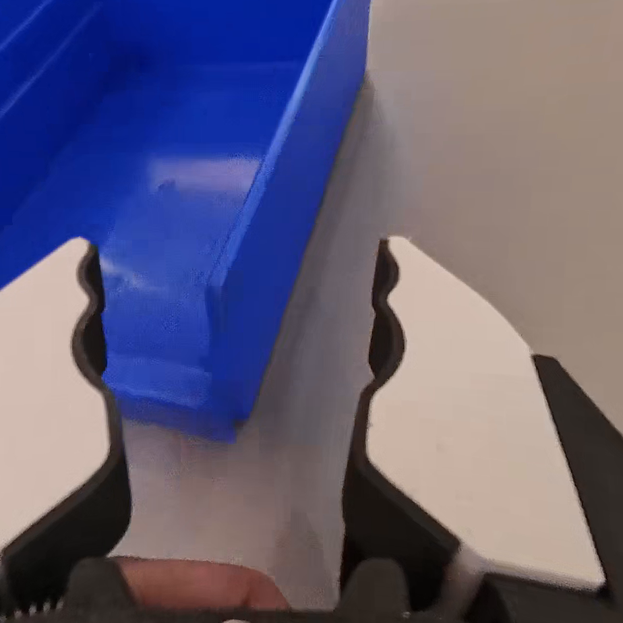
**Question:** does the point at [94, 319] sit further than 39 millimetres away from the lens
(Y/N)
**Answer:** Y.

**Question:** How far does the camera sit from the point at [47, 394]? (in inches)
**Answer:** That's 3.1 inches.

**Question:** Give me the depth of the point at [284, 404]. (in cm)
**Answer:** The camera is 23.1 centimetres from the point at [284, 404].

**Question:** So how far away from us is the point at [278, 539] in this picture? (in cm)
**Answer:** I'd say 20.1 centimetres.

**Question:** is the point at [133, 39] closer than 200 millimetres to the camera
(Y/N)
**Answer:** N.

